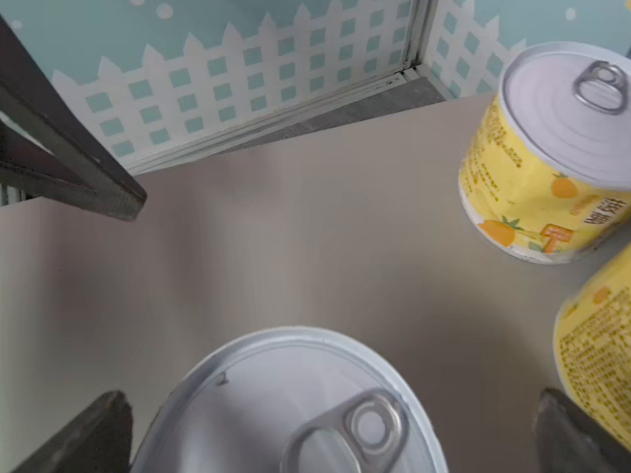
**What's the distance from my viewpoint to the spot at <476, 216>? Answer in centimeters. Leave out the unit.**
20.1

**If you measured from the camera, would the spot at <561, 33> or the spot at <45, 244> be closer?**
spot at <45, 244>

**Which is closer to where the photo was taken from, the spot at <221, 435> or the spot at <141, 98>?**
spot at <221, 435>

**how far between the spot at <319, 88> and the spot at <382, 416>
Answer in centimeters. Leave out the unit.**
75.1

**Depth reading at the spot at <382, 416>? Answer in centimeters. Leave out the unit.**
11.0

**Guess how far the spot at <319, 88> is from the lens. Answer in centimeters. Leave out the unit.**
79.2

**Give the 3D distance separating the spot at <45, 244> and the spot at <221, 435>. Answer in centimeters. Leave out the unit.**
14.4

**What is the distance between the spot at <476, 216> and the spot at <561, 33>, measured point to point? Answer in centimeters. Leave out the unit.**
47.9

